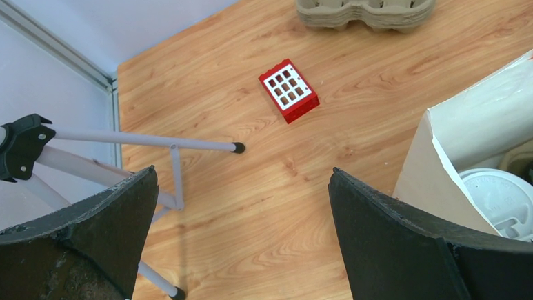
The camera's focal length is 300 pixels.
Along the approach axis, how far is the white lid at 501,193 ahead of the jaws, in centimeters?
5.1 cm
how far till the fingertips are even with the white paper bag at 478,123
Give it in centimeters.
7.6 cm
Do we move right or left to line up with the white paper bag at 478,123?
Right
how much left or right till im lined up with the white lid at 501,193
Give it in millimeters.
Right by 235 mm
